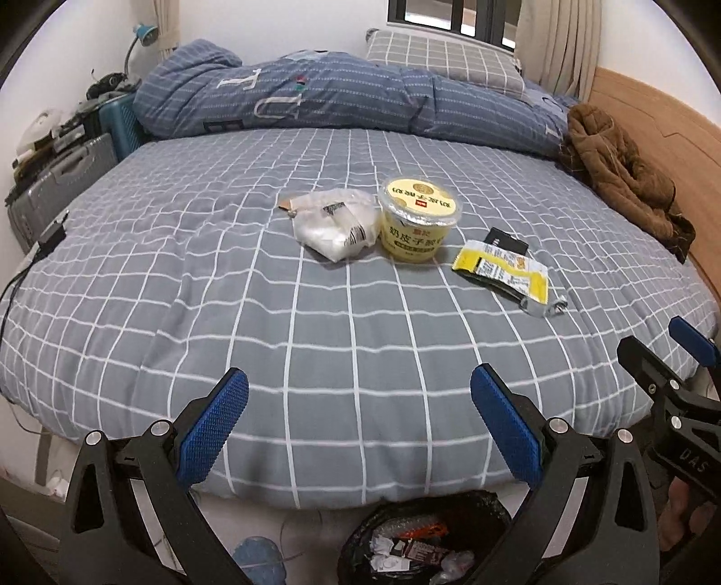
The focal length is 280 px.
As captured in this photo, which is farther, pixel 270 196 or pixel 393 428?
pixel 270 196

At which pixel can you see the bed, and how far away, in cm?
(135, 279), 23.9 cm

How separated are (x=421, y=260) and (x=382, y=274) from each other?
51mm

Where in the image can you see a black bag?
[424,540]

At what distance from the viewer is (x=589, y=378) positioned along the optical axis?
19.3 cm

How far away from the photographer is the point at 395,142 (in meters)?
0.662

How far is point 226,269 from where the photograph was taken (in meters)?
0.255

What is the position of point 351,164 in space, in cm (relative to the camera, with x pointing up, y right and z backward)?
(25.5, -1.2, -49.7)

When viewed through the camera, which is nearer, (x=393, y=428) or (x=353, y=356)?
(x=393, y=428)

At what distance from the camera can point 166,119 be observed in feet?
2.158

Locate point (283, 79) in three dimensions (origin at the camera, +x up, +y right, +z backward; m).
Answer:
(0.649, -0.225, -0.621)

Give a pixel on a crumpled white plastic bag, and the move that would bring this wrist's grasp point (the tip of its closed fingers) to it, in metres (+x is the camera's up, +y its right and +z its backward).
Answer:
[336,229], offset (0.102, -0.022, -0.148)

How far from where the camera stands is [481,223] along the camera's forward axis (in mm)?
357

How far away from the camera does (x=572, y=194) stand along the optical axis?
57.0cm

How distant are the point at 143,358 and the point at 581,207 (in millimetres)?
827

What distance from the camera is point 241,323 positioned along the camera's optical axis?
0.683ft

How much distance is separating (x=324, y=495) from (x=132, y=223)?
45.7cm

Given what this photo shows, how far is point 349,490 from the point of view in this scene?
159 millimetres

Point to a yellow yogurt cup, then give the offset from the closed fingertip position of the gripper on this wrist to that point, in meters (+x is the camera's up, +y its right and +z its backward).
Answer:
(420, 219), offset (0.104, 0.057, -0.111)

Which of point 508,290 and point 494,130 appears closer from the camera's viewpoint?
point 508,290

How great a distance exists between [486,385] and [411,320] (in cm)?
13.4
